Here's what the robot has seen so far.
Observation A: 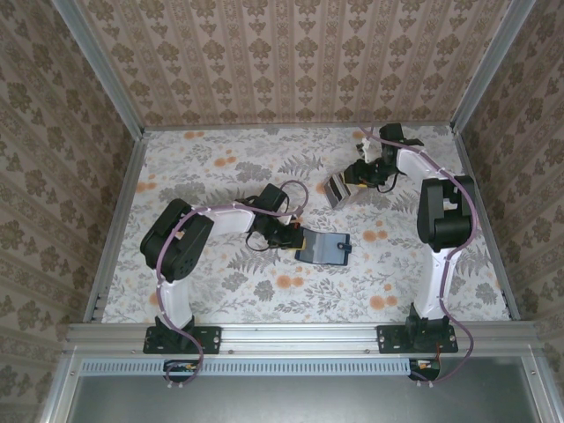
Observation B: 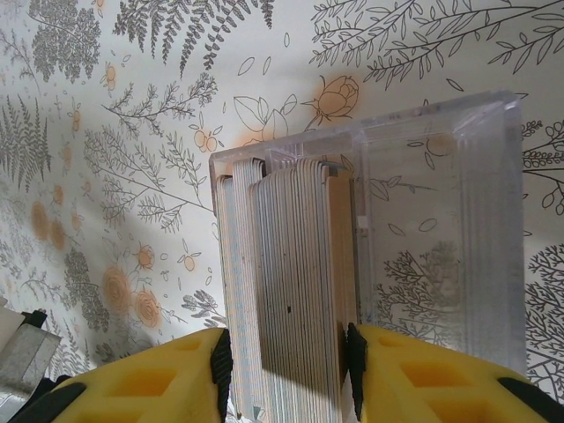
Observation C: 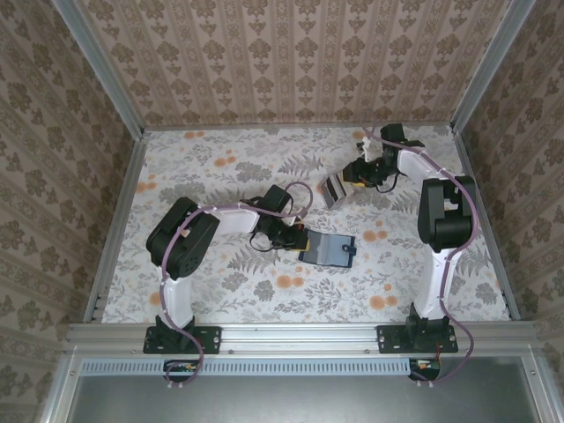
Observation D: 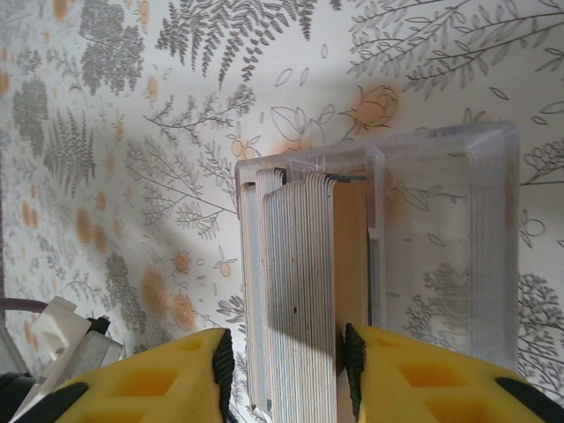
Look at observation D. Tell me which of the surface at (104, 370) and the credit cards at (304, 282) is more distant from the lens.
the credit cards at (304, 282)

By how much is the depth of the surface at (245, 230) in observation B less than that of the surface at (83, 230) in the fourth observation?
0.262 meters

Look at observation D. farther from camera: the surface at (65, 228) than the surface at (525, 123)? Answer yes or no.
yes

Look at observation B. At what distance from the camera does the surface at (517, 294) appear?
0.117 meters

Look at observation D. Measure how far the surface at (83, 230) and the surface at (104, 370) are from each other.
0.352 meters

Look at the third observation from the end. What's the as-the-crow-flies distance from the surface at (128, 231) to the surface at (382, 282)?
0.190 meters

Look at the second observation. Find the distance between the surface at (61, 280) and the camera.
0.330 meters

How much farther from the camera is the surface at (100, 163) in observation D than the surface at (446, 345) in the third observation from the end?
0.196 meters

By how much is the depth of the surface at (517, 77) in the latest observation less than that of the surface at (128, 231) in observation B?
0.137 meters

